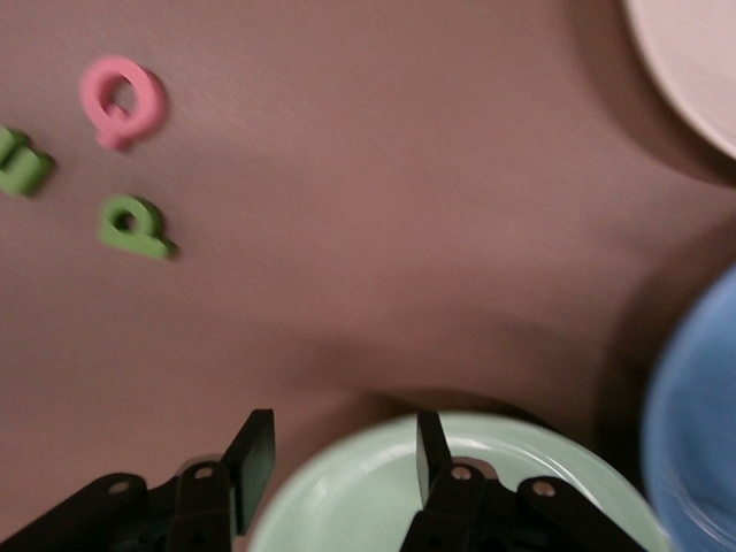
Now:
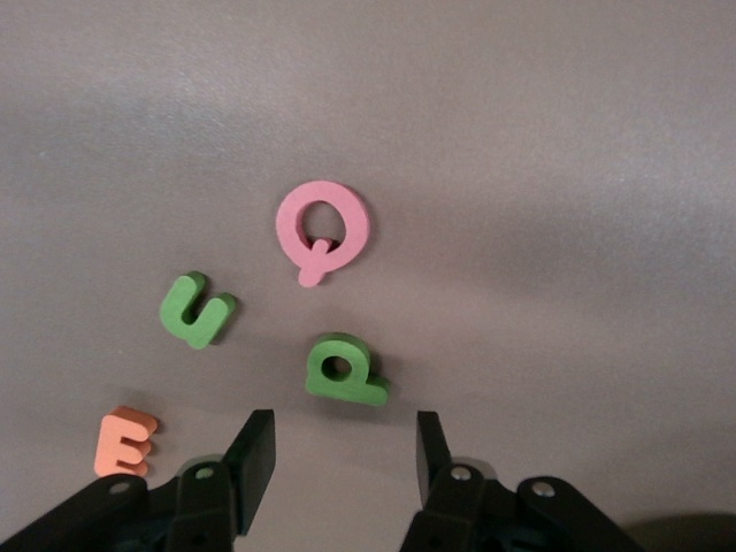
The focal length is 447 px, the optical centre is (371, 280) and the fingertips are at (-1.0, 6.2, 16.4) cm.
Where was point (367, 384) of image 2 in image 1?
[151, 239]
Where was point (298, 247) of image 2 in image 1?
[98, 112]
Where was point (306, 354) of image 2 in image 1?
[101, 208]
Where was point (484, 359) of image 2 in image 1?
[253, 226]
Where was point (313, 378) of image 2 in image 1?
[105, 230]
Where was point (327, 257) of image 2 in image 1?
[122, 123]
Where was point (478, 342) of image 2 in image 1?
[247, 210]
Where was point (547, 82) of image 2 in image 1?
out of view
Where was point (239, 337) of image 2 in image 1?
[47, 189]
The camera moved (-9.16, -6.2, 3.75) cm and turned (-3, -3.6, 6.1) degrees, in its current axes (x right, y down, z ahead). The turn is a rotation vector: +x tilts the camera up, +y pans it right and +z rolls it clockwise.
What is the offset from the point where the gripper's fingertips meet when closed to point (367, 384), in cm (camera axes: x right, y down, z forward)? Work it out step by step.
In image 1: (151, 239)
Lens distortion: small
Without the rotation = (151, 239) rotated by (3, 3.6, -6.1) degrees = (180, 238)
Shift in x = 180 − 367 = -187 px
Pixels from centre = 180 − 371 = -191 px
Depth = (focal length × move right − pixels from centre × move ahead) / shift = (447 × (-9.16) − (-191) × 3.75) / (-187) = (-4094.52 − (-716.25)) / (-187) = -3378.27 / (-187) = 18.1 cm
Right of the camera = (x − centre x) × depth / focal length = (367 − 371) × 18.1 / 447 = -0.2 cm
Down from the camera = (y − centre y) × depth / focal length = (384 − 280) × 18.1 / 447 = 4.2 cm
Offset = (right, down, depth) − fingertips = (-0.2, 4.2, 18.1) − (-1.0, 6.2, 16.4) = (0.8, -2.0, 1.7) cm
Between the fingers? no
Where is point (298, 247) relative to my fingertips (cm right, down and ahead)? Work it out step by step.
In image 1: (98, 112)
Lens distortion: small
Without the rotation = (98, 112) rotated by (3, 3.6, -6.1) degrees = (113, 120)
Shift in x = 113 − 298 = -185 px
Pixels from centre = 113 − 371 = -258 px
Depth = (focal length × move right − pixels from centre × move ahead) / shift = (447 × (-9.16) − (-258) × 3.75) / (-185) = (-4094.52 − (-967.5)) / (-185) = -3127.02 / (-185) = 16.9 cm
Right of the camera = (x − centre x) × depth / focal length = (298 − 371) × 16.9 / 447 = -2.8 cm
Down from the camera = (y − centre y) × depth / focal length = (247 − 280) × 16.9 / 447 = -1.2 cm
Offset = (right, down, depth) − fingertips = (-2.8, -1.2, 16.9) − (-1.0, 6.2, 16.4) = (-1.8, -7.4, 0.5) cm
Between the fingers? no
